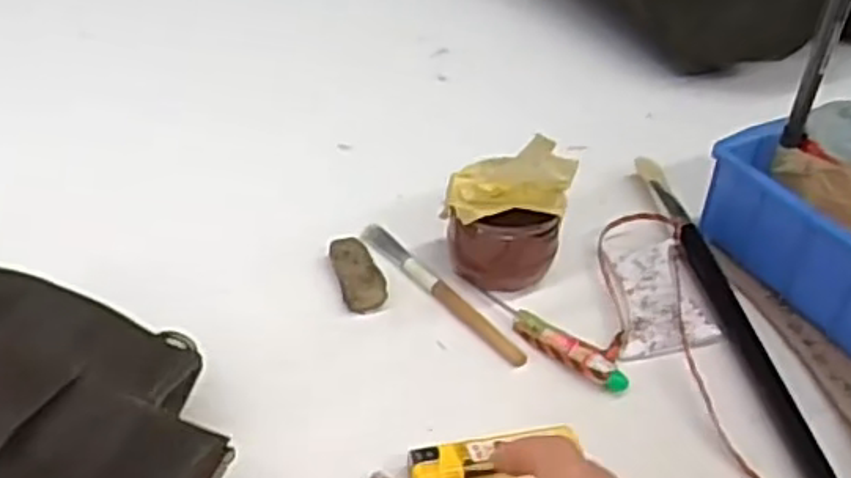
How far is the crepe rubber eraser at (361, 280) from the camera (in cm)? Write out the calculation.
Edge pixels: (346, 236), (372, 312)
Actual size parallel to the image plane: about 4.3 cm
Apparent size = sqrt((372 - 346)^2 + (312 - 236)^2) = 80 px
Focal length: about 920 px
Depth = focal length * actual size / apparent size = 920 * 4.3 / 80 = 49.5 cm
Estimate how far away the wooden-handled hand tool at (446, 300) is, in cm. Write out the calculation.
Edge pixels: (365, 227), (526, 364)
Actual size parallel to the image plane: about 11.4 cm
Apparent size = sqrt((526 - 365)^2 + (364 - 227)^2) = 211 px
Depth = focal length * actual size / apparent size = 920 * 11.4 / 211 = 49.7 cm
